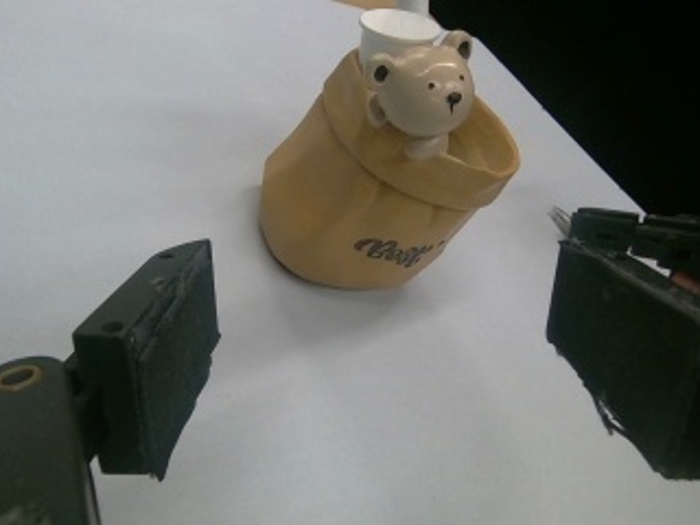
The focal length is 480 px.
1. What distance separates the holder near 375,208 from the camera (cm)? A rough figure will do.
16
2. Estimate how far from the lens point 267,388 is. Answer in cm. A rough figure will do.
16
3. depth of point 576,99
Answer in cm. A rough figure will do.
111
4. Camera distance of point 123,377 (cm)? A rough figure will do.
6
5. What's the distance from my viewpoint to point 270,313 (cm)? A rough figure will do.
18
6. What is the distance between point 451,447 and the holder near 375,208, measured point to point (cm)? A rough figure will do.
10
7. how far is it point 97,195 to point 576,99
Answer in cm. A rough figure will do.
118
8. Estimate how far from the lens point 16,117 is. Answer in cm. A rough figure will do.
17
